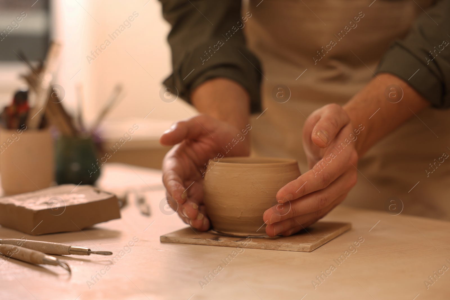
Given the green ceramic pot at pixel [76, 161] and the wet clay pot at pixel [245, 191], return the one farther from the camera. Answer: green ceramic pot
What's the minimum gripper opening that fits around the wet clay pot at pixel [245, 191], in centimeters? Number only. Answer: 10.2
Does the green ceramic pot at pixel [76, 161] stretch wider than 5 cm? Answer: yep
